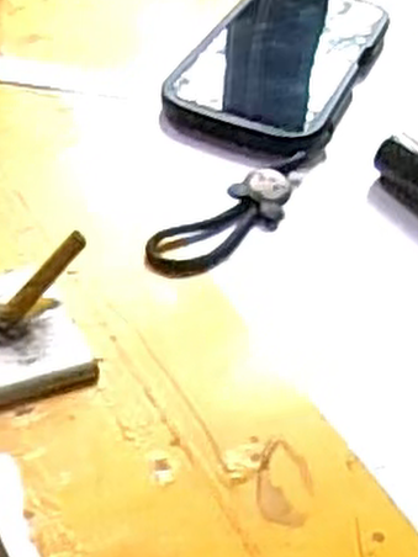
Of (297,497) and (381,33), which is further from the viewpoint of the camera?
(381,33)

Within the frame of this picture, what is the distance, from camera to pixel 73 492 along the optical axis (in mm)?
302

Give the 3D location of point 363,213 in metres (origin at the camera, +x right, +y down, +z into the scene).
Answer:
(0.070, -0.029, 0.434)

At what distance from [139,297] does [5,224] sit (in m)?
0.064

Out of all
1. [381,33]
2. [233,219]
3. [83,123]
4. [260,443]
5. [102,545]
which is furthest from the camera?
[381,33]

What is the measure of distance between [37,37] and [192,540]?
0.307m

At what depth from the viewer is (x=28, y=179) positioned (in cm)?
41.2

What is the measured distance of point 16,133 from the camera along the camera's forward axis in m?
0.441

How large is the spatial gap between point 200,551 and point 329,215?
18.2cm

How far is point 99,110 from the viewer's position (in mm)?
459

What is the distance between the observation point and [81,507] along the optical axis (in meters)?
0.299

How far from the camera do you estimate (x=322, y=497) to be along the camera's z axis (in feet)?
1.014

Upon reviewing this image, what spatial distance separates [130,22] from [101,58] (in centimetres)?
4.3

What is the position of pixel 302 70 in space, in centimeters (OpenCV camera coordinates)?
(4.8, -10.6, 48.6)

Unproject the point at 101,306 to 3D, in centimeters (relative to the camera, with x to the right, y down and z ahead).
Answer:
(-4.0, 1.0, 36.3)

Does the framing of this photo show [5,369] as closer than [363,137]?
Yes

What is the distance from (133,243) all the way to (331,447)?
0.390 feet

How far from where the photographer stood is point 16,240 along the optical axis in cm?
38.1

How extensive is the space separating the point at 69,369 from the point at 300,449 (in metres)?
0.082

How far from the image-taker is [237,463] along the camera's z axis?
0.316 m

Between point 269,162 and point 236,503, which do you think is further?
point 269,162

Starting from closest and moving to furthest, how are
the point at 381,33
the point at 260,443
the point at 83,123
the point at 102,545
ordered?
the point at 102,545, the point at 260,443, the point at 83,123, the point at 381,33

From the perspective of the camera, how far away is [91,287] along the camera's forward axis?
36.8 cm
